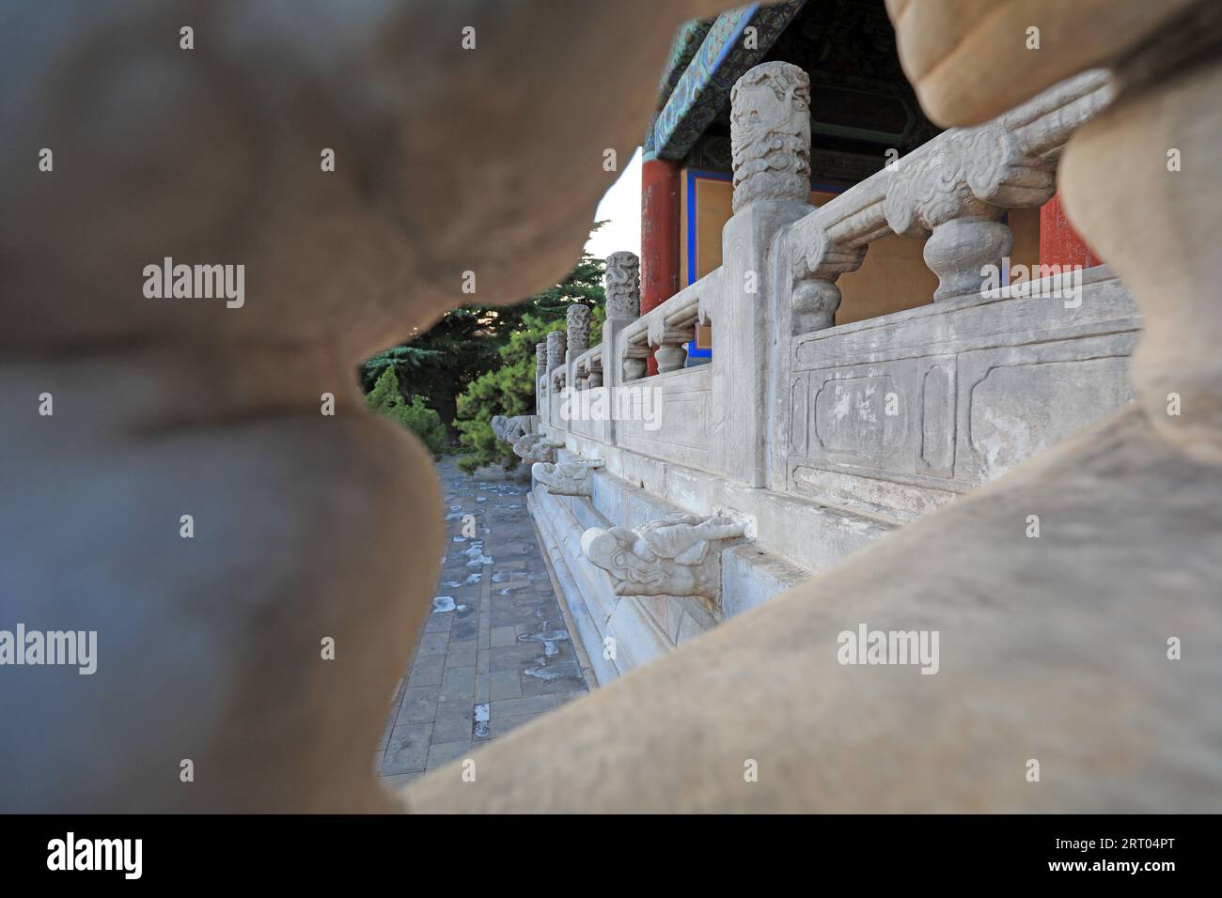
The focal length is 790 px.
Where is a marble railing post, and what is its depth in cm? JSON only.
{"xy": [746, 253], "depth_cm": 294.7}
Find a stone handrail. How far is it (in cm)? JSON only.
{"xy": [942, 199], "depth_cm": 205.0}
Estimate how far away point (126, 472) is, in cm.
86.6
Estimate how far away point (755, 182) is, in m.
2.957
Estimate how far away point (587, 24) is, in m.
0.894
